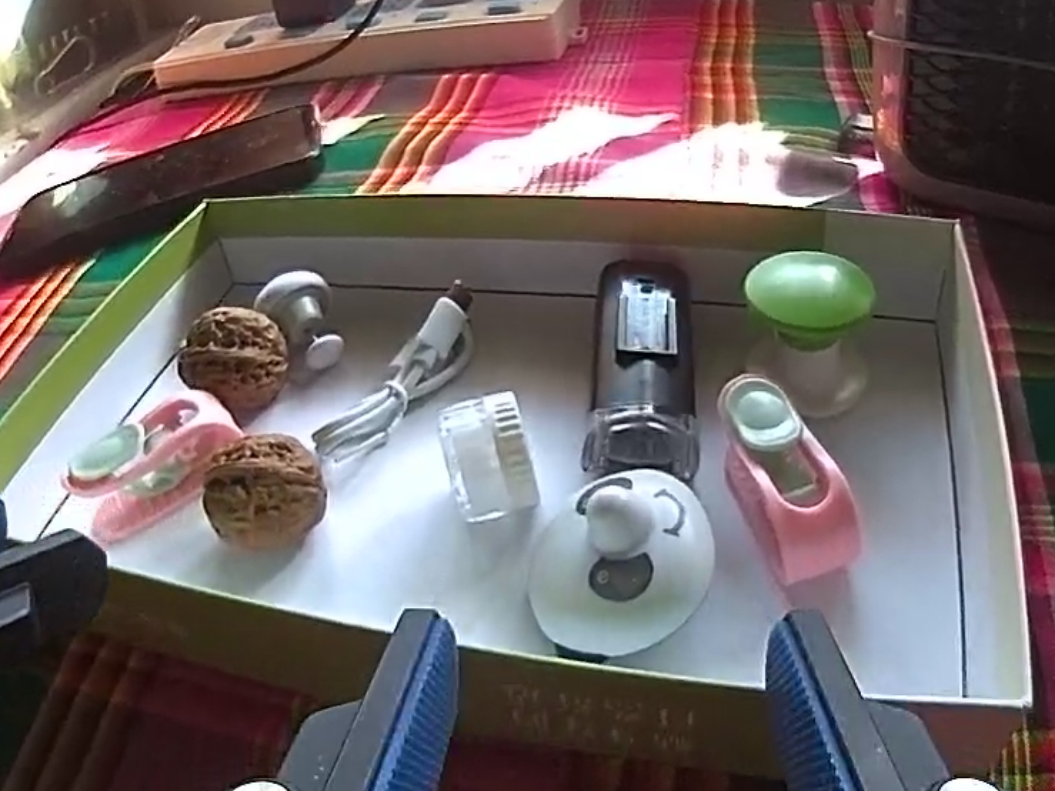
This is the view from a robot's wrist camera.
[request] Quick one: is the green knob at (811, 301) under 6 cm wide? Return a boolean.
[reply] True
